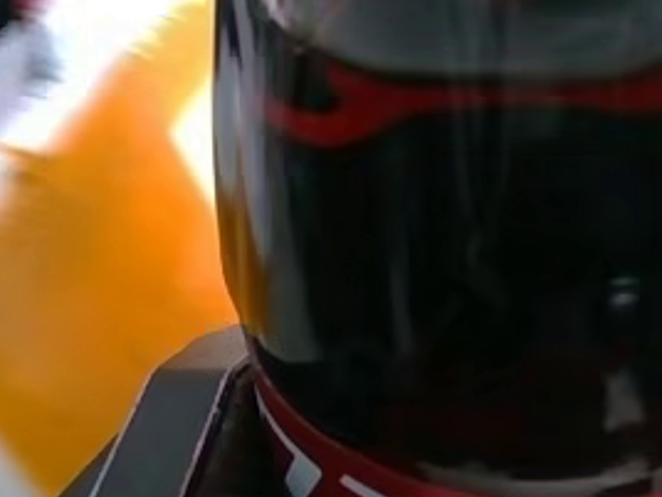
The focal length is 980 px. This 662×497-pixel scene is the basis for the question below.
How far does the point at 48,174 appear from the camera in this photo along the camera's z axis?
0.403ft

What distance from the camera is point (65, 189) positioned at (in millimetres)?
125

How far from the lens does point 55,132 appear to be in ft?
0.410

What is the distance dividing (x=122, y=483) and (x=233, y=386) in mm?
12

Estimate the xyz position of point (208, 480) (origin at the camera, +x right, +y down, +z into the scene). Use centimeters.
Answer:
(-0.8, 1.6, 6.6)

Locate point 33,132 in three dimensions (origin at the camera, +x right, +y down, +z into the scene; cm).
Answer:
(-3.6, -1.4, 12.4)

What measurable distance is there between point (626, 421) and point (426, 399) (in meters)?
0.012

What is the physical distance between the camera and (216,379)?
0.245 feet

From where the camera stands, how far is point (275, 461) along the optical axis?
0.238ft

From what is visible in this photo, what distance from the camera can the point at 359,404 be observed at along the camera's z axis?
0.203 ft

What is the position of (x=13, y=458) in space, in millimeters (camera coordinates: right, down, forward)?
(-38, 26, 123)

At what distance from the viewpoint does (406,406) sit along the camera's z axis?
0.060m

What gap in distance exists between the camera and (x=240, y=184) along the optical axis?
0.066 meters

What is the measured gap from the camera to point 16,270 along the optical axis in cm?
12.0
